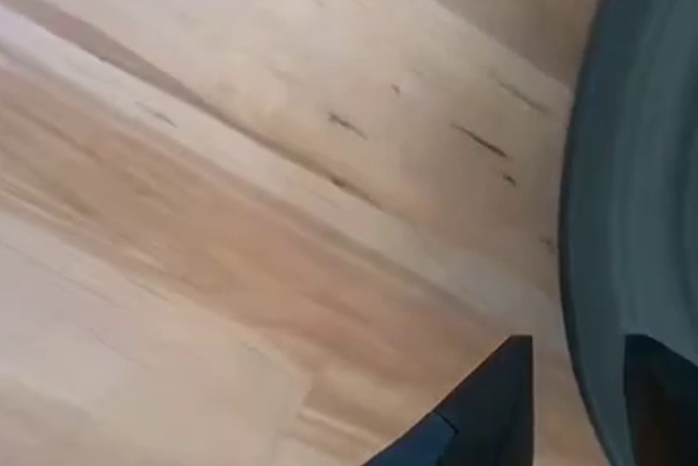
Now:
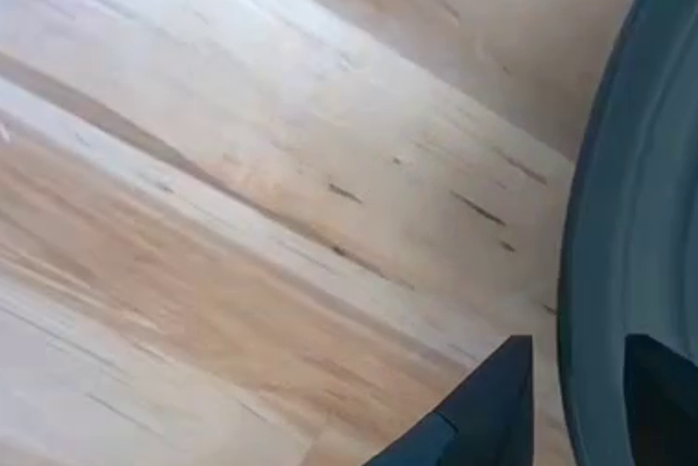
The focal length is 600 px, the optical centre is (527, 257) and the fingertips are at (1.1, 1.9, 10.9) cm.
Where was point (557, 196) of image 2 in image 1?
[555, 125]
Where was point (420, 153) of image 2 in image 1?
[419, 82]
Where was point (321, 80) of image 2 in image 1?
[320, 5]
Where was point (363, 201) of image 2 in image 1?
[363, 132]
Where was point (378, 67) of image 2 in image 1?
out of view
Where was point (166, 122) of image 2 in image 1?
[164, 49]
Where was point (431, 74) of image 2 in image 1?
out of view
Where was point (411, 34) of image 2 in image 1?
out of view
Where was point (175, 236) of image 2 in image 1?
[175, 169]
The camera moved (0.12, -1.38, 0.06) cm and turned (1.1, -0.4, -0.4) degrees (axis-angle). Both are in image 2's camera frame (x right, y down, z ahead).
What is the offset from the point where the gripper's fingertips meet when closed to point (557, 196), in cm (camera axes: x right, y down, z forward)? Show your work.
Match in image 1: (555, 125)
Lens distortion: small
With the camera's turn undone = (555, 125) rotated by (-1.1, 0.4, 0.4) degrees = (560, 137)
Disparity in y = 137 - 196 = -59 px
Pixels from centre = 137 - 257 = -120 px
Depth = (focal length * move down - pixels from centre * move ahead) / disparity = (600 * (-1.38) - (-120) * 0.06) / (-59) = (-828 - (-7.2)) / (-59) = -820.8 / (-59) = 13.9 cm
Right of the camera = (x - centre x) * depth / focal length = (557 - 527) * 13.9 / 600 = 0.7 cm
Down from the camera = (y - centre y) * depth / focal length = (196 - 257) * 13.9 / 600 = -1.4 cm
Offset = (right, down, depth) - fingertips = (0.7, -1.4, 13.9) - (1.1, 1.9, 10.9) = (-0.4, -3.3, 3.0) cm
If I closed now, would that point be between the fingertips? no
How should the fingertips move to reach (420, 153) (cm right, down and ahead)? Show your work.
Match in image 1: (419, 82)
Lens distortion: small
With the camera's turn undone = (419, 82) rotated by (-1.1, 0.4, 0.4) degrees = (425, 94)
Disparity in y = 94 - 153 = -59 px
Pixels from centre = 94 - 257 = -163 px
Depth = (focal length * move down - pixels from centre * move ahead) / disparity = (600 * (-1.38) - (-163) * 0.06) / (-59) = (-828 - (-9.78)) / (-59) = -818.22 / (-59) = 13.9 cm
Right of the camera = (x - centre x) * depth / focal length = (420 - 527) * 13.9 / 600 = -2.5 cm
Down from the camera = (y - centre y) * depth / focal length = (153 - 257) * 13.9 / 600 = -2.4 cm
Offset = (right, down, depth) - fingertips = (-2.5, -2.4, 13.9) - (1.1, 1.9, 10.9) = (-3.6, -4.3, 3.0) cm
If I closed now, would that point be between the fingertips? no
